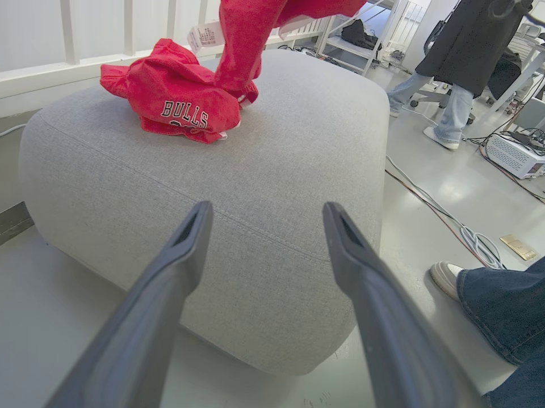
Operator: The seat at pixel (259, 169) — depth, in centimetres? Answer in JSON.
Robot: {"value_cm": 36.4}
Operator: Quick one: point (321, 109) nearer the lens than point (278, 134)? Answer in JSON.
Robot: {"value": false}
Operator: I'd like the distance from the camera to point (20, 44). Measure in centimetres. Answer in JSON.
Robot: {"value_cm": 69.7}
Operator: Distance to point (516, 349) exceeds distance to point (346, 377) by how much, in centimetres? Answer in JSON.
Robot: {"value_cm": 9.2}
